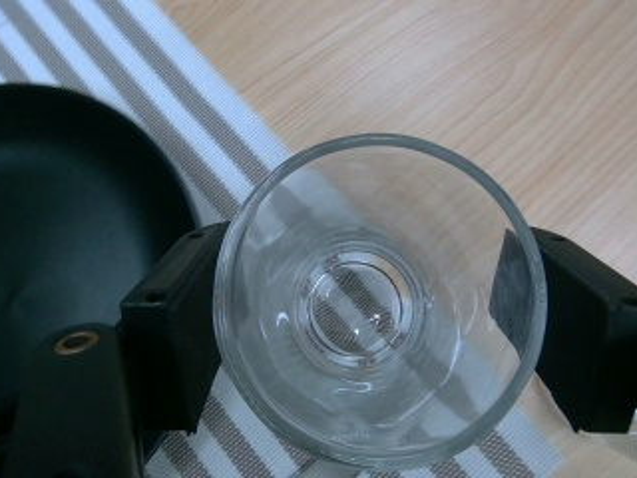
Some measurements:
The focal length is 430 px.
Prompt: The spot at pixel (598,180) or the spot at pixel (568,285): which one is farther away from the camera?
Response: the spot at pixel (598,180)

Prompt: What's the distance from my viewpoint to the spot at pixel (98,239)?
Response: 0.222 metres

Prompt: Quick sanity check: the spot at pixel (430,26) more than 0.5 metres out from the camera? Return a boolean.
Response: false

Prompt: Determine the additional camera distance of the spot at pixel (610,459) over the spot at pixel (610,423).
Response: 0.110 metres

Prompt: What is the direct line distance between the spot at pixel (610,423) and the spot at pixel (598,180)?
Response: 0.170 metres

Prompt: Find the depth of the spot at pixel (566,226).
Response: 0.206 metres

